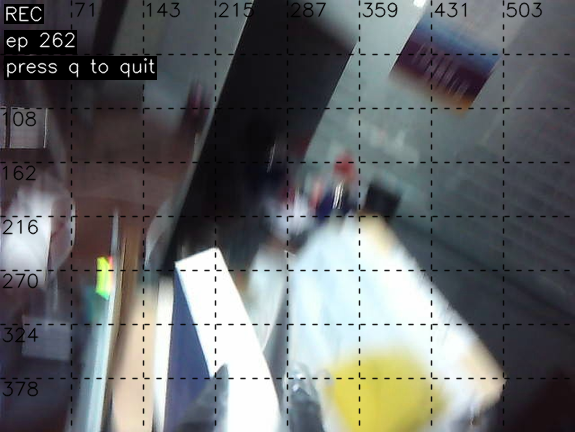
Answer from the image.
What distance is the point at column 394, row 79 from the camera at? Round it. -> 1.5 m.
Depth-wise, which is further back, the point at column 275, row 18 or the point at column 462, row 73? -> The point at column 462, row 73.
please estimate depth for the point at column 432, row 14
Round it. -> 1.4 m.
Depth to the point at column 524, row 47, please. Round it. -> 1.3 m.
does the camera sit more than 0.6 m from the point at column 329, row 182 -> Yes.
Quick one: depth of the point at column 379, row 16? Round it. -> 1.4 m.
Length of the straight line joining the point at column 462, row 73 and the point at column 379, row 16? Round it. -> 0.3 m.
